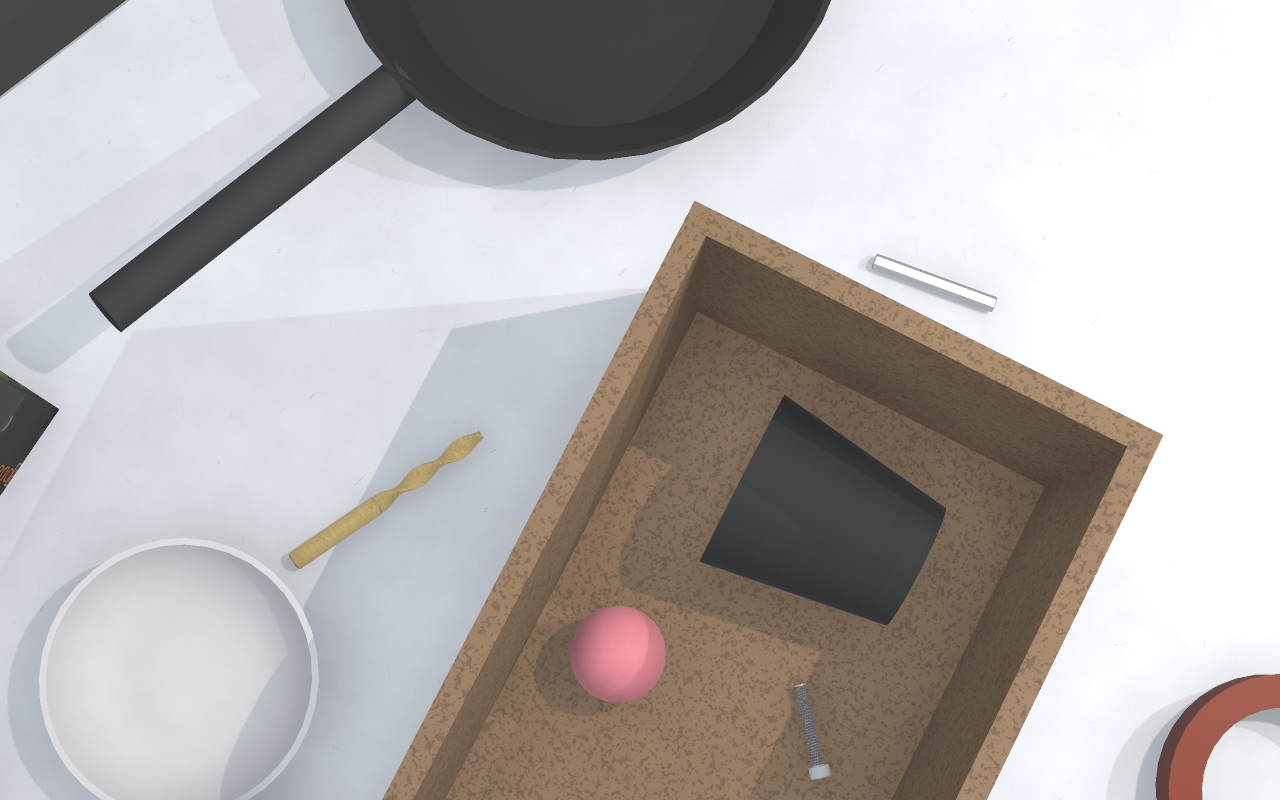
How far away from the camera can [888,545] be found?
2.843 feet

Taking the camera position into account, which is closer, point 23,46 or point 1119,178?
point 1119,178

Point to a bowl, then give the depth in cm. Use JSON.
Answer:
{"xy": [178, 675], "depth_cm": 93.3}

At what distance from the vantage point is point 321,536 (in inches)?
36.86

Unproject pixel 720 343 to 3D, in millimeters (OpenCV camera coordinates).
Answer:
(37, -26, 952)

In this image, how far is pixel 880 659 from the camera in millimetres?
932

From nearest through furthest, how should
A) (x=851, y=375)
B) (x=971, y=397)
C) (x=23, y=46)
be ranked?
(x=971, y=397)
(x=851, y=375)
(x=23, y=46)

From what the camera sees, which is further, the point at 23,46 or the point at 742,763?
the point at 23,46

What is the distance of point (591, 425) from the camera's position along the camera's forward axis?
2.558ft

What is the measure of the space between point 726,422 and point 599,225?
11.1 centimetres

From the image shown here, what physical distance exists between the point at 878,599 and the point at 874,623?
63 mm

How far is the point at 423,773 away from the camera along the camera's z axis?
2.502 ft

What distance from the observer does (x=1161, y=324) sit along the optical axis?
955 millimetres

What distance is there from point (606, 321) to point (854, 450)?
5.61 inches

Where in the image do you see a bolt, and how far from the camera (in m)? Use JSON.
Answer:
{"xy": [813, 744], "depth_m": 0.921}

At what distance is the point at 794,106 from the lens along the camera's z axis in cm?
97.0

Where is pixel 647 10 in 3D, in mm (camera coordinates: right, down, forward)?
(4, -185, 973)

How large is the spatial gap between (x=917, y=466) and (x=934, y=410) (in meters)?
0.05

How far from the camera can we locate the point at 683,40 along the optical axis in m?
0.97
